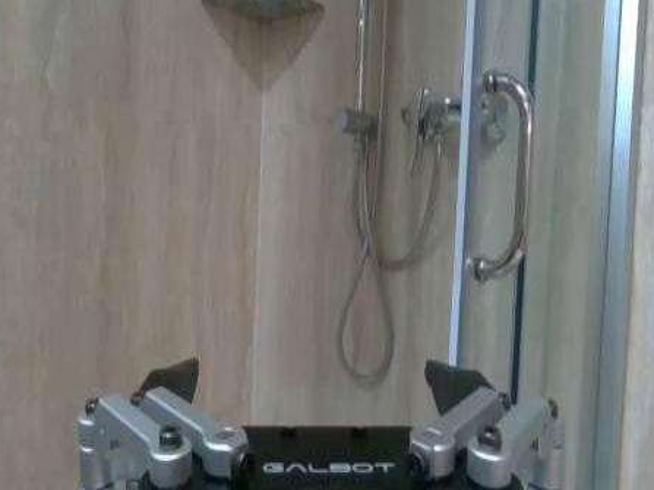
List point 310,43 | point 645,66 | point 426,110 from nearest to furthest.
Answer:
point 645,66
point 426,110
point 310,43

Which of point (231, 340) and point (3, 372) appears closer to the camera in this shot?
point (3, 372)

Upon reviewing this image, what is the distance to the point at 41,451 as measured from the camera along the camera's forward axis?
883 millimetres

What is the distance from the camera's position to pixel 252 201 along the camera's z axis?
121.4cm

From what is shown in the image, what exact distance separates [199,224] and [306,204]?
0.839 feet

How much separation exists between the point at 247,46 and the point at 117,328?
0.59 metres

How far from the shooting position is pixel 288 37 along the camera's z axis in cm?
117.6

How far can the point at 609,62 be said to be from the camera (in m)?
0.71

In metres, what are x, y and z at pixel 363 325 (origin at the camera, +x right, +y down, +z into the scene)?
(0.077, 0.127, 1.031)

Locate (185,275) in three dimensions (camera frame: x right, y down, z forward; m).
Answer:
(-0.330, 0.053, 1.092)

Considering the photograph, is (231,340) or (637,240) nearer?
(637,240)

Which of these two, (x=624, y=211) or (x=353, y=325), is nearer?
(x=624, y=211)

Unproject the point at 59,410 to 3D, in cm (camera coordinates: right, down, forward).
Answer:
(-52.5, 24.3, 90.4)

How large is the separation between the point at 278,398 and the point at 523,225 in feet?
2.82

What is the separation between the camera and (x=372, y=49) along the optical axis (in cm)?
100.7

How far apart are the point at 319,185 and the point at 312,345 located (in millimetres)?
282

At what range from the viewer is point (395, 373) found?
3.222 ft

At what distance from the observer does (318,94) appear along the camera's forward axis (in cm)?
111.2

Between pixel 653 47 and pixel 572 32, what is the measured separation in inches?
4.11

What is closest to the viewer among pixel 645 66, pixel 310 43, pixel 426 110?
pixel 645 66

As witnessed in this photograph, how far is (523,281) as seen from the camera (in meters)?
0.46

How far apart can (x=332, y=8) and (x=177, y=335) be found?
2.207ft

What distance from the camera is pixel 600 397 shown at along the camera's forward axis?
0.72 meters
